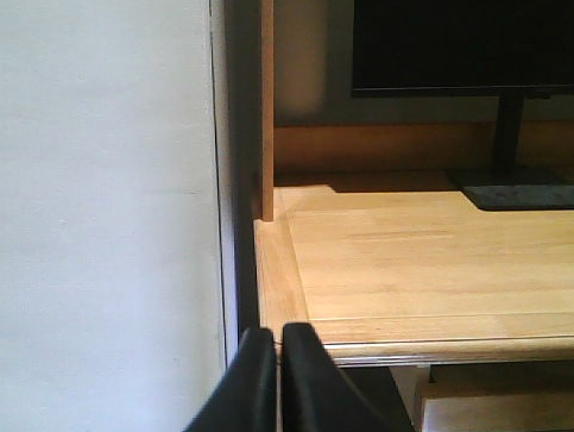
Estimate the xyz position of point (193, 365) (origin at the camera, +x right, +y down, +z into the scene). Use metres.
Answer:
(-0.139, 0.222, 0.872)

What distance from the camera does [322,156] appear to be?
1.00 meters

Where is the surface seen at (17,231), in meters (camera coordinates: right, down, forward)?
(-0.356, 0.020, 0.777)

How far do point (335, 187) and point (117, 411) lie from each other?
478 mm

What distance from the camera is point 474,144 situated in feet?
3.32

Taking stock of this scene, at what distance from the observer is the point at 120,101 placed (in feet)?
2.37

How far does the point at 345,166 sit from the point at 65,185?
1.517 feet

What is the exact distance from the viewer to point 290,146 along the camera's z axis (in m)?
1.00

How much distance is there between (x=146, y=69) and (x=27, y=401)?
0.53m

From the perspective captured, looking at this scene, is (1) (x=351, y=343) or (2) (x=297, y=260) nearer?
(1) (x=351, y=343)

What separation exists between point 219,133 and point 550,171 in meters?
0.56

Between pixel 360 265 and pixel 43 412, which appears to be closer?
pixel 360 265

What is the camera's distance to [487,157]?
1.02 metres

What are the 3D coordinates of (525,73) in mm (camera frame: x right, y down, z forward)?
(336, -201, 844)

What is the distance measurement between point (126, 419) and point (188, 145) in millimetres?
443

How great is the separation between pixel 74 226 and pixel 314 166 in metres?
0.41

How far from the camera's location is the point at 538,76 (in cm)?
84.9

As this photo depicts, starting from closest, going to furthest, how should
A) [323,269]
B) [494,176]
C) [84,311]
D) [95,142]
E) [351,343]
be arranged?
1. [351,343]
2. [323,269]
3. [95,142]
4. [84,311]
5. [494,176]

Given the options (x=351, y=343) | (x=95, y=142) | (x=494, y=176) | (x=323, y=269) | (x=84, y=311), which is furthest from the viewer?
(x=494, y=176)

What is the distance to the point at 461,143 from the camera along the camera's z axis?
3.314ft

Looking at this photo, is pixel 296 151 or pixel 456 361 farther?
pixel 296 151

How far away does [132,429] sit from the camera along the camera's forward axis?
2.967ft

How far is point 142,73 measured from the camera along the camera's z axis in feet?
2.34
